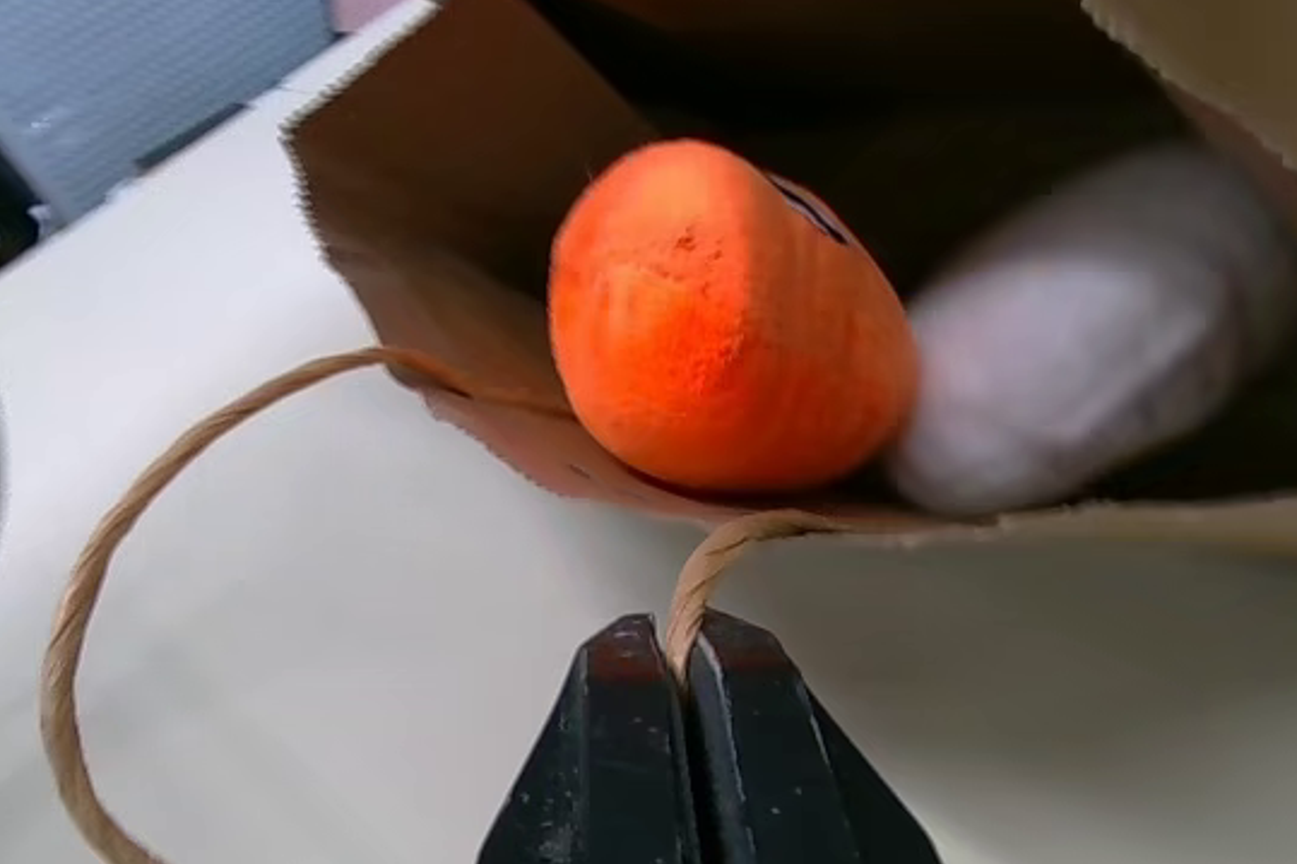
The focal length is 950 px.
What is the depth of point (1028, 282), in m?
0.166
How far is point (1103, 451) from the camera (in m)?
0.163
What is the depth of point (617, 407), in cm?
15.1
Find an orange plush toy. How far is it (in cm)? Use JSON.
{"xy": [730, 338], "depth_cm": 14.0}
